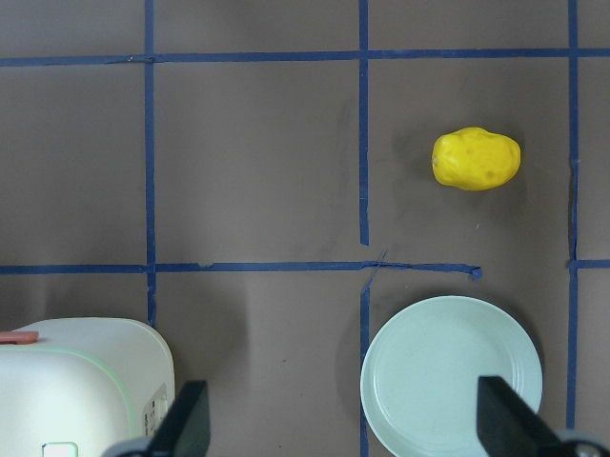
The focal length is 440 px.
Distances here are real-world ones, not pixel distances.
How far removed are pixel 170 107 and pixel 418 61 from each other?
28.6cm

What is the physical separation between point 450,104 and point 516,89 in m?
0.076

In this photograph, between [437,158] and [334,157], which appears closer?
[437,158]

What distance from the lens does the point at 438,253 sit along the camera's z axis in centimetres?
50.3

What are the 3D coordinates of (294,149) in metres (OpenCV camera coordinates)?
(-0.019, -0.087, 0.501)

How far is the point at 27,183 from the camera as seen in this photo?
19.93 inches

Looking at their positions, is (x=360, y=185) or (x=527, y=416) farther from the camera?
(x=360, y=185)

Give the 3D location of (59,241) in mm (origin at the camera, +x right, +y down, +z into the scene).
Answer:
(-290, 18, 508)

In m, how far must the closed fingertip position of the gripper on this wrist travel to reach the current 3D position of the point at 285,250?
0.349

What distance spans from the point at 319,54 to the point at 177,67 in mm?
162

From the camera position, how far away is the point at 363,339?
50.7 cm

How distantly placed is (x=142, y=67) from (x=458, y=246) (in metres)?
0.414

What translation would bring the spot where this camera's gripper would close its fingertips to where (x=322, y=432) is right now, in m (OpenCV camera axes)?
(0.003, 0.181, 0.352)

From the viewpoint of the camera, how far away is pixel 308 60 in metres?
0.498

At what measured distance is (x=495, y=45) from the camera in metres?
0.495

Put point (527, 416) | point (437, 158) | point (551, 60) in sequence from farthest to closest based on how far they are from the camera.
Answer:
point (551, 60)
point (437, 158)
point (527, 416)

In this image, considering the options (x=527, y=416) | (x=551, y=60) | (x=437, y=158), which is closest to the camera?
(x=527, y=416)

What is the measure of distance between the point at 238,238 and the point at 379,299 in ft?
0.579

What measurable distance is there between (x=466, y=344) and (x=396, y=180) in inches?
7.94

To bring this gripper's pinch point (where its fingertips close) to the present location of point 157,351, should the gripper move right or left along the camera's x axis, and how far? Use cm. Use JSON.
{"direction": "left", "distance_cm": 16.9}

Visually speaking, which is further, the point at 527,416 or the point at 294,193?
the point at 294,193

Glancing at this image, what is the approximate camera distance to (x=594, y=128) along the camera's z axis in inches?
19.56

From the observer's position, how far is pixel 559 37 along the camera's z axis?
0.494 m

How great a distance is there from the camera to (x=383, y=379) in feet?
1.630

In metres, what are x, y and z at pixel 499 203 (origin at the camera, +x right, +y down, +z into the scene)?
(0.215, -0.025, 0.500)

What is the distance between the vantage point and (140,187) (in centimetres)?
50.5

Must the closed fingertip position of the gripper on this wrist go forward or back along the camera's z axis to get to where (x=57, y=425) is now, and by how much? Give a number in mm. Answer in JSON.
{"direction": "forward", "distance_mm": 167}
